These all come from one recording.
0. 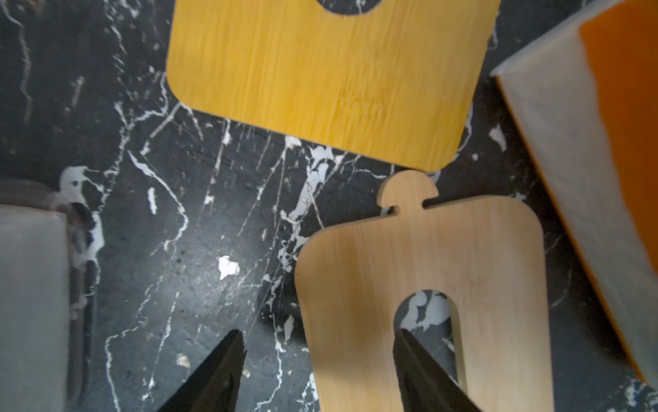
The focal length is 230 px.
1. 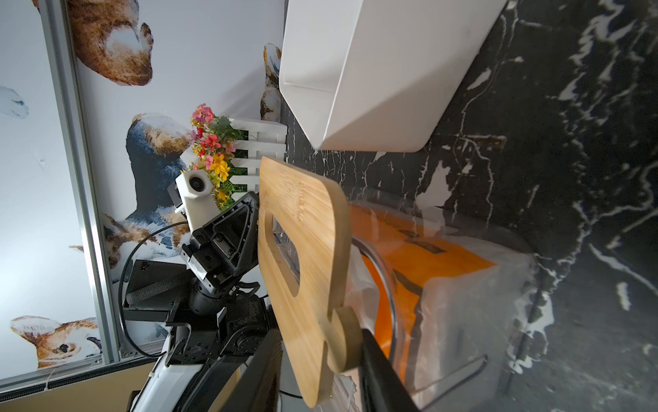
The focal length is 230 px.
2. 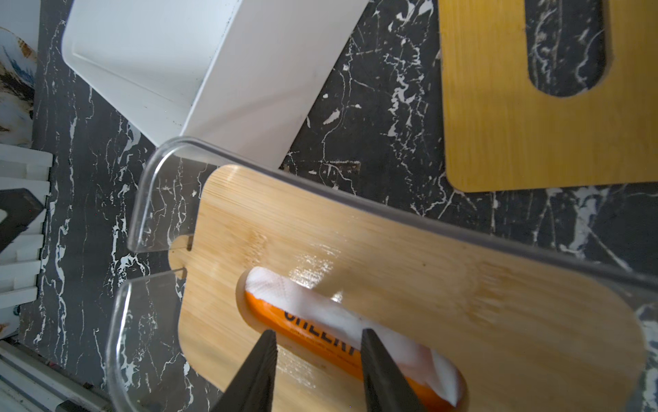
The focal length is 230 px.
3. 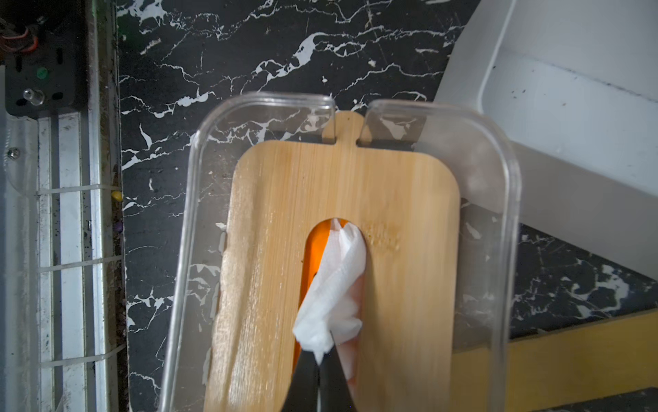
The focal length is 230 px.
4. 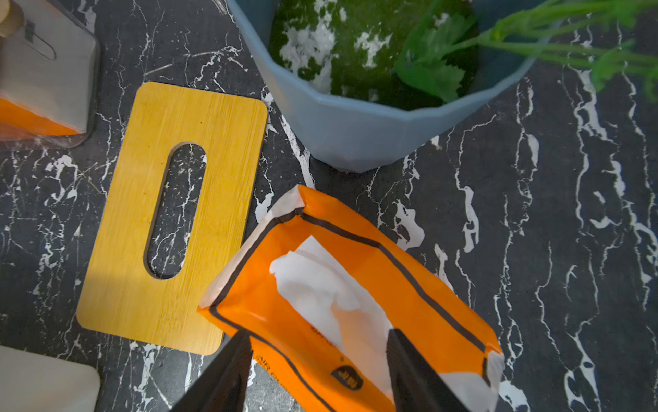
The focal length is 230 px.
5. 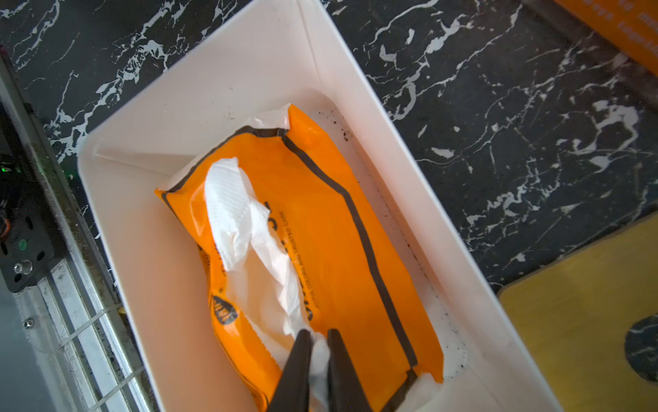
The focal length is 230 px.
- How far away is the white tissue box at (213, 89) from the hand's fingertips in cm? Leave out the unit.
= 13.6
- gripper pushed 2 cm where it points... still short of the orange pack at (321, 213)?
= yep
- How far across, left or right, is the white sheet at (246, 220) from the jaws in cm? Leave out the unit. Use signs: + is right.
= -2.9
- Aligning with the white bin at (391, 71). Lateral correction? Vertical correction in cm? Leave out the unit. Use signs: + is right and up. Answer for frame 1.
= +4.1, +9.5
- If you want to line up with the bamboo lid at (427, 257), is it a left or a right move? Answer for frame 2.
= right
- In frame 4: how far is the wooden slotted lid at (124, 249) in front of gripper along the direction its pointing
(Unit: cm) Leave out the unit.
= 9.9
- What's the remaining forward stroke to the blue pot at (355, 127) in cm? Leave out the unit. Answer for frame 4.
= 3.6
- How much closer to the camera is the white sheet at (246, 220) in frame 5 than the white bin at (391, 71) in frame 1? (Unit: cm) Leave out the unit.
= 4.7
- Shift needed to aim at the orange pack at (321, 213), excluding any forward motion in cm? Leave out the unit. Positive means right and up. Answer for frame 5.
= +0.0, +3.7
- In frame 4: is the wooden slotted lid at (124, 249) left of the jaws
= yep
